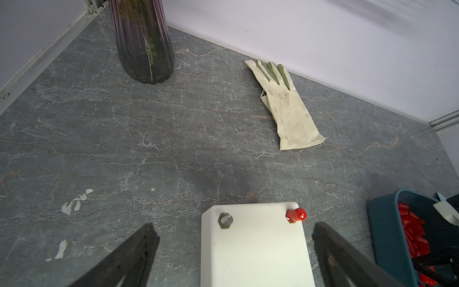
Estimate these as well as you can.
What's the remaining forward stroke to the red sleeve seen at (x=295, y=215)? 6.2 cm
Say whether the red sleeve seen at (x=295, y=215) is left of the gripper. True or false? false
